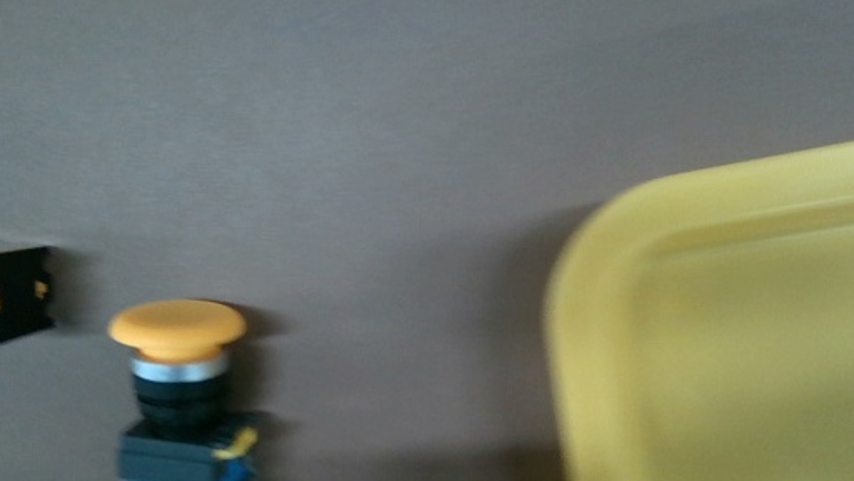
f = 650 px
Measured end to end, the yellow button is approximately 1.6 inches.
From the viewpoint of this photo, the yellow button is 7.6 inches away.
